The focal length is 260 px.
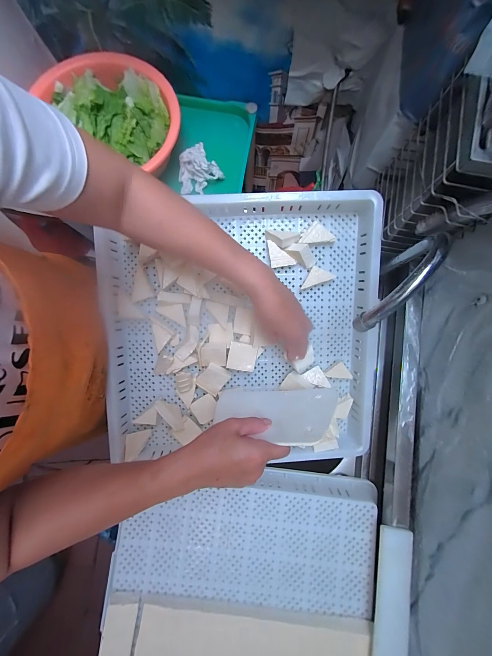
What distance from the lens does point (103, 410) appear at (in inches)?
17.67

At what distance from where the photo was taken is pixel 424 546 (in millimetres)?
380

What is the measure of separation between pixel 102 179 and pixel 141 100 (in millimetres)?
511

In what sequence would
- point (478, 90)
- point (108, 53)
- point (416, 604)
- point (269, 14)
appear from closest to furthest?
point (478, 90) → point (416, 604) → point (269, 14) → point (108, 53)

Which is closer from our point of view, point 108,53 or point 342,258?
point 342,258

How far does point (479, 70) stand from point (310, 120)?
0.51m

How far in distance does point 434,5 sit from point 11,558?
83.3 cm

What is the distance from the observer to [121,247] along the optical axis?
18.45 inches

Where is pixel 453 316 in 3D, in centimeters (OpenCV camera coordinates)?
(31.2, -1.8, 38.4)

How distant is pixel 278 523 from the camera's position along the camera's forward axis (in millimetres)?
441

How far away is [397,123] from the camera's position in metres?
0.40

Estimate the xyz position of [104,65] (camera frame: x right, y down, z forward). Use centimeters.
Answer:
(-32.3, -59.7, 58.1)

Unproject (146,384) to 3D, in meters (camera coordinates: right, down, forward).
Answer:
(-0.189, 0.106, 0.484)

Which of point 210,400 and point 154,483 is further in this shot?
point 210,400

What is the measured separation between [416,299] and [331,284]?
15.7 cm

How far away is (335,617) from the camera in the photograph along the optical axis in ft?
1.38

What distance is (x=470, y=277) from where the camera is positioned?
0.36 metres

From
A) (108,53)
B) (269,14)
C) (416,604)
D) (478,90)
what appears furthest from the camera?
(108,53)

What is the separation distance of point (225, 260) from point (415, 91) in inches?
14.30

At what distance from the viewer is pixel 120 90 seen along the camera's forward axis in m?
0.59

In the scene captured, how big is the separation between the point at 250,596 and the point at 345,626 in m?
0.16

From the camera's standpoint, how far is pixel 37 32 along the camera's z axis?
56.5 cm

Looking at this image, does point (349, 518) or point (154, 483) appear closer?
point (154, 483)
